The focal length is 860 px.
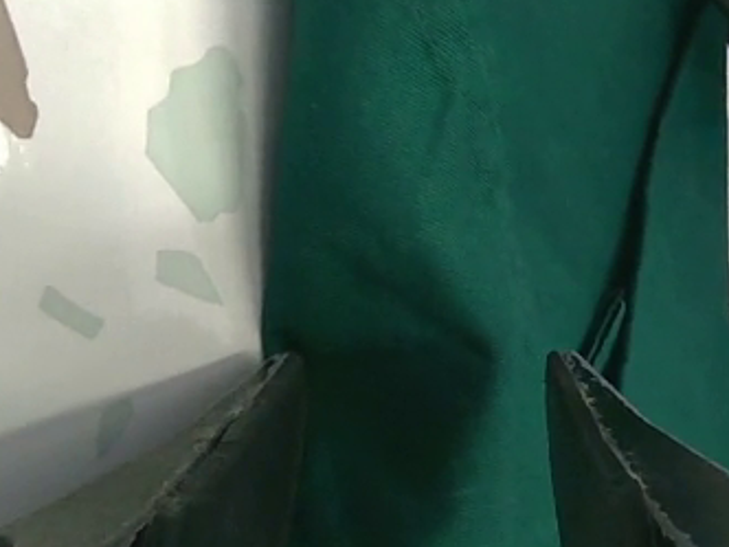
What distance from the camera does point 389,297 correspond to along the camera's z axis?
5.90 inches

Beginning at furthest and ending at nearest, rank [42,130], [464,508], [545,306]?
[545,306], [464,508], [42,130]

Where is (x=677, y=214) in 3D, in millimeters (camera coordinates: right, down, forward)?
(114, -21, 301)

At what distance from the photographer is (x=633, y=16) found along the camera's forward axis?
0.270 meters

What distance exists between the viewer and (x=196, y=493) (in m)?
0.092

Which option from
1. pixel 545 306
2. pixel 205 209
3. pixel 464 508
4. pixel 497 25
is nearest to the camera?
pixel 205 209

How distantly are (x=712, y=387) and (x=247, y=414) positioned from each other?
0.853ft

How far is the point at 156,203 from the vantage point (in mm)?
134

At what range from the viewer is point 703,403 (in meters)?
0.318

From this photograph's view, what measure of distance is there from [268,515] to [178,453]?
2.4 centimetres

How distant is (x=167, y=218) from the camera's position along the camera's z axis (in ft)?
0.444

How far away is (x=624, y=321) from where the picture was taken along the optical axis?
0.261 meters

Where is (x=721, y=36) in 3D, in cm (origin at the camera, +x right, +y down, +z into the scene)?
(14.3, -9.5, 32.4)

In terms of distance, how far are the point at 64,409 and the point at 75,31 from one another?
0.170ft

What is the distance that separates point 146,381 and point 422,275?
0.155ft

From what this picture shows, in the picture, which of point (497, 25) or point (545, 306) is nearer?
point (497, 25)

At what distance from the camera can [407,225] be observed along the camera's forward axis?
14.4 cm

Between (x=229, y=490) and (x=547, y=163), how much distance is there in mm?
155

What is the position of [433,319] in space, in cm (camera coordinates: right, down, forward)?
(1.2, 0.8, 15.2)

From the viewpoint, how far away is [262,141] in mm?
150

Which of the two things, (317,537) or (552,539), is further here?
(552,539)

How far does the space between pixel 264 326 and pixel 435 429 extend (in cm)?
3.6

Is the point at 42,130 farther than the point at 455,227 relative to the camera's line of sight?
No
